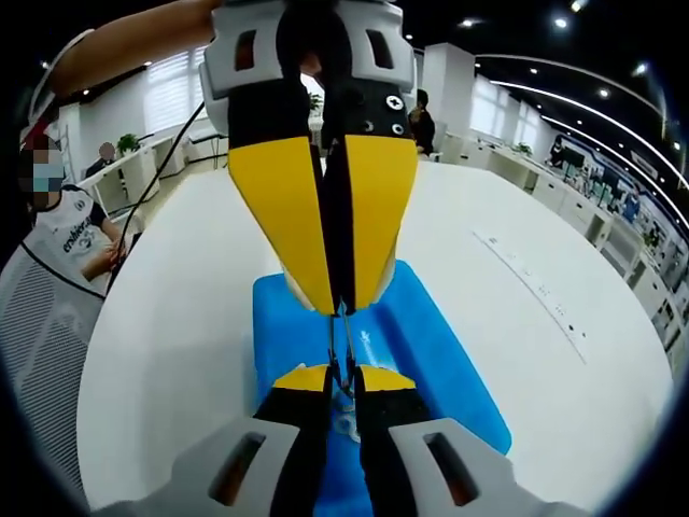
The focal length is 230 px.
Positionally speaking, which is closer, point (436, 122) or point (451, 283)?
point (451, 283)

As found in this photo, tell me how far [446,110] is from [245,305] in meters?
4.408

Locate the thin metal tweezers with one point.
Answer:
(349, 339)

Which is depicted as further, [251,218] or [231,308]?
[251,218]

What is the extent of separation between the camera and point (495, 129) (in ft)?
12.022

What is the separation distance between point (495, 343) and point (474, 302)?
5.6cm

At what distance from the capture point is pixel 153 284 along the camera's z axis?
0.660ft

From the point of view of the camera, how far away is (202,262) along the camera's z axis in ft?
0.792

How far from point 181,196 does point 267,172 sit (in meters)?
0.515

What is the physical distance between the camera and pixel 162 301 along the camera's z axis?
0.186 metres

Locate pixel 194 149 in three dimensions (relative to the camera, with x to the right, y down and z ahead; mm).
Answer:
(-2843, -2111, 3147)

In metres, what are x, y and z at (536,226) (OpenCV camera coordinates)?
(0.477, -0.090, 0.421)

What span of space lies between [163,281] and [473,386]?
317 millimetres

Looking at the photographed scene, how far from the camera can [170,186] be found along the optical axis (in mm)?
2483

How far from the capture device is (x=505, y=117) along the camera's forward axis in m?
3.506

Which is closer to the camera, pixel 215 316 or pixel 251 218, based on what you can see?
pixel 215 316

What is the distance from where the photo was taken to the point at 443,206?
418 millimetres

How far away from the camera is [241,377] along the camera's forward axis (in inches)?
5.70
